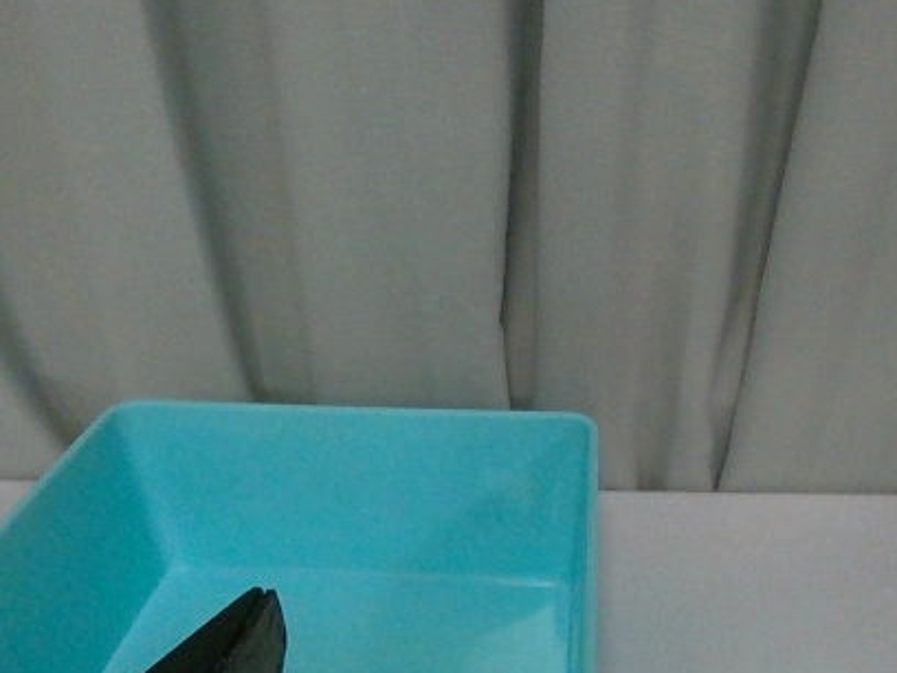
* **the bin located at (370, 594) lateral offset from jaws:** 4.0 in left
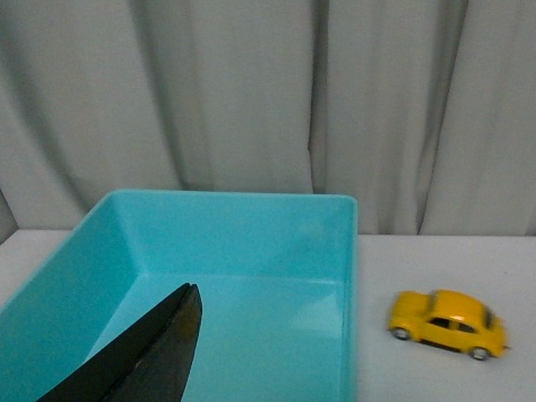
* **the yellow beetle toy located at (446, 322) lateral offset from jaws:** 3.7 in right
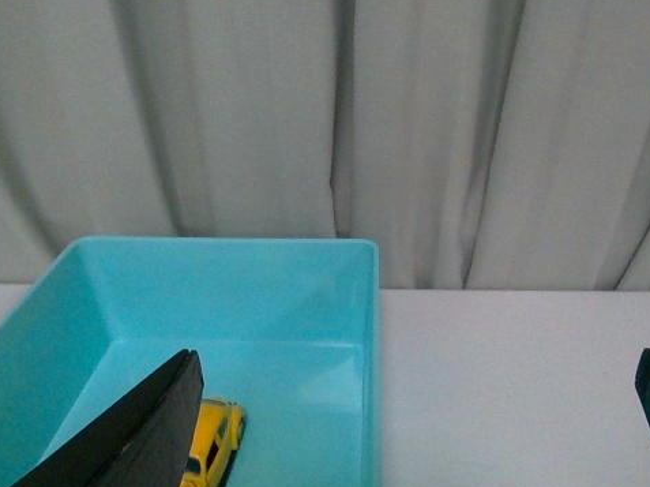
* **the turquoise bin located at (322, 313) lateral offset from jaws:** 1.7 in left
